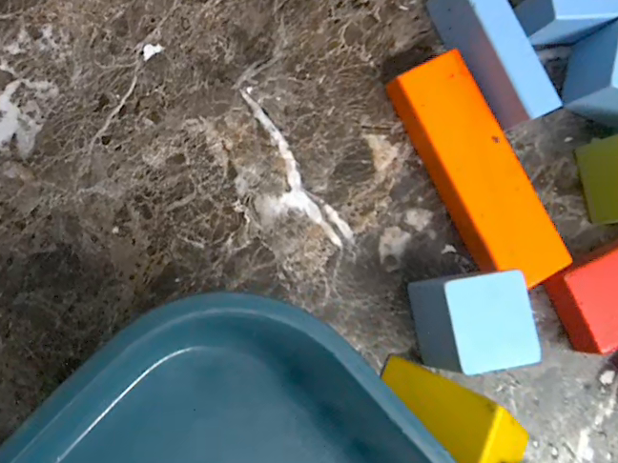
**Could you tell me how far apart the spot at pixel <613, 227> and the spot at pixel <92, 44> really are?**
22.6 centimetres

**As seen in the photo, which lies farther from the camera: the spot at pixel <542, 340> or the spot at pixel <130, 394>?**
the spot at pixel <542, 340>

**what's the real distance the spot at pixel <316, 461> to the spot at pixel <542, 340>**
10.1 centimetres

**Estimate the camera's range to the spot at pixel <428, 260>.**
27.5 centimetres

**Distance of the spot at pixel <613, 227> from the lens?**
29.8 centimetres

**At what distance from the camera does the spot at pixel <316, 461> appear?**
25.1 centimetres

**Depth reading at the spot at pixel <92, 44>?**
24.4 centimetres

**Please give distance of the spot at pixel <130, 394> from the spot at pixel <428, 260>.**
12.6 centimetres

